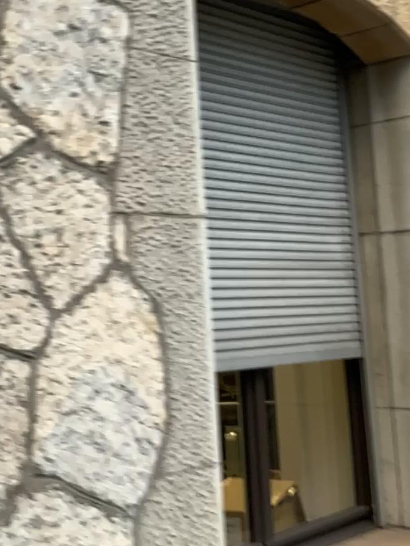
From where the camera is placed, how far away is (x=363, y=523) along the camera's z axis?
3923 millimetres

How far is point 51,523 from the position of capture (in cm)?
226

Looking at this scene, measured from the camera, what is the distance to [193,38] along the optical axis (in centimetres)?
330

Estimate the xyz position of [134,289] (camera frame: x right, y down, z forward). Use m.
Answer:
(-0.18, 0.04, 2.51)

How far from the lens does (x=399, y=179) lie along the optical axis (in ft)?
12.5

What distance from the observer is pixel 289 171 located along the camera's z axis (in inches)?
144

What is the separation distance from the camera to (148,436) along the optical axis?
8.21 feet

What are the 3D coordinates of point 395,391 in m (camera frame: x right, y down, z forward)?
(0.73, 0.45, 3.83)

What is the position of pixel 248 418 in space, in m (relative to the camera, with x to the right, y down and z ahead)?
(0.15, 0.49, 3.42)

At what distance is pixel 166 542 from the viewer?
2547 mm

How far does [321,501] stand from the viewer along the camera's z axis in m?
3.78

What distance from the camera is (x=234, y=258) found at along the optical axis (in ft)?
11.2

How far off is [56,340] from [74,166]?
425 mm
